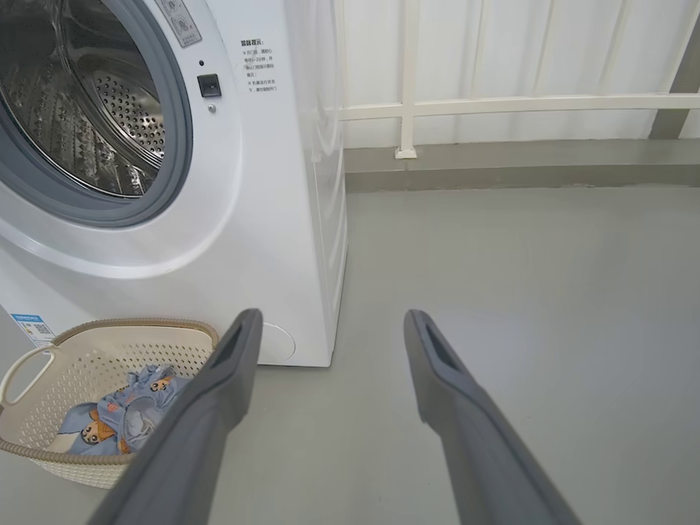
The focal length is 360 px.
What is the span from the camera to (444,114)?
1152mm

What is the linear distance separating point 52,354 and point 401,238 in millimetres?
762

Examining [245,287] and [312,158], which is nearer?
[312,158]

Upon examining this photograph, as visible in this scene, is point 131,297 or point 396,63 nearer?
point 131,297

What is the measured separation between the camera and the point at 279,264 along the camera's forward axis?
0.478 metres

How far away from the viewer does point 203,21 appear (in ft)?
1.074

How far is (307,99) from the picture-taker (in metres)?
0.392

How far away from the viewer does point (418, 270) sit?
842 millimetres

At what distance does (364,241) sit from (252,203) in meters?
0.551

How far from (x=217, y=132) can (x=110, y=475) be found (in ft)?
1.349

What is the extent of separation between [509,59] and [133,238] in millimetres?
1121

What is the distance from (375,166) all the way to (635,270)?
71.8 centimetres

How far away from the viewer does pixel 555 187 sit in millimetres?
1144

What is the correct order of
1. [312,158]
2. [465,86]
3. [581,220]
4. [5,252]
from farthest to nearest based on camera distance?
[465,86] > [581,220] > [5,252] > [312,158]

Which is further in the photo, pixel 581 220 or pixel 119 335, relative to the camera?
pixel 581 220

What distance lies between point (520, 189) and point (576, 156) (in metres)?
0.200

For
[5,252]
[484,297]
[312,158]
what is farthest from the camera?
[484,297]

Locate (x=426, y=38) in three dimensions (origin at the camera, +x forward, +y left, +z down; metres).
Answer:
(1.071, -0.223, -0.655)

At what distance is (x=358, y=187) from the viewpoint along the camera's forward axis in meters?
1.193

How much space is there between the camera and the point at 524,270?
0.823m

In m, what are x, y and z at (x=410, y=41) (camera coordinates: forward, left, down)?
(1.022, -0.167, -0.616)

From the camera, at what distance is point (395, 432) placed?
0.532 meters

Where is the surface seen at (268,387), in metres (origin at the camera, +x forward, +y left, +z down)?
(0.602, 0.136, 0.209)
